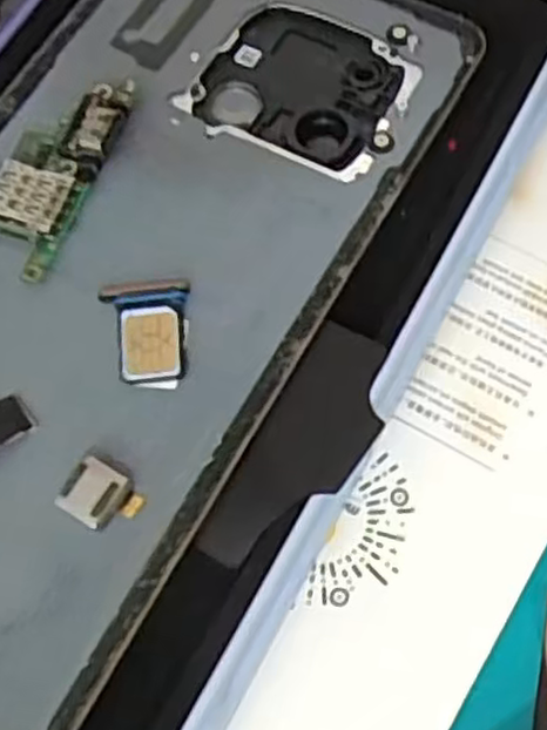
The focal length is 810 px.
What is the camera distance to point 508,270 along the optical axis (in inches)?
5.99

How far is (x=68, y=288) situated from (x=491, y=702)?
9.8cm

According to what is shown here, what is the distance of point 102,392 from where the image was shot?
13.5 cm

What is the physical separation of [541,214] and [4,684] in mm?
125

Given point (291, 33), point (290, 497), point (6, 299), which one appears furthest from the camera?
point (291, 33)

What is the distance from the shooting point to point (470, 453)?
0.448 ft

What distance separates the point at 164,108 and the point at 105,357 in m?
0.05

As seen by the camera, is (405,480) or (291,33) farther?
(291,33)

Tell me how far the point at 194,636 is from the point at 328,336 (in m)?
0.05

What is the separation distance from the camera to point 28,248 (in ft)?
0.48

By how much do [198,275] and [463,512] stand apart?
61 mm

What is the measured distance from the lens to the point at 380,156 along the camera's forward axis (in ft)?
0.49

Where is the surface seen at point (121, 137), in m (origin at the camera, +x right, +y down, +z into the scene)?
(-0.027, -0.040, 0.156)

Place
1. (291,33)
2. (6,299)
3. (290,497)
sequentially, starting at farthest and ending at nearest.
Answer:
(291,33)
(6,299)
(290,497)

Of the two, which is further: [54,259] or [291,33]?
[291,33]

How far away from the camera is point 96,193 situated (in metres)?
0.15

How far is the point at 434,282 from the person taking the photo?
0.14 m

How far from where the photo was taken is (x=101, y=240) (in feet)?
0.48

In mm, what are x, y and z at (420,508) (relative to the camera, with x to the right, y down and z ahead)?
(25, 24, 133)

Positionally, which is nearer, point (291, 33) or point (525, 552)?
point (525, 552)

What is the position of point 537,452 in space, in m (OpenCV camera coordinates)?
(0.046, 0.015, 0.136)

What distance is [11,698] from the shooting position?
116 millimetres
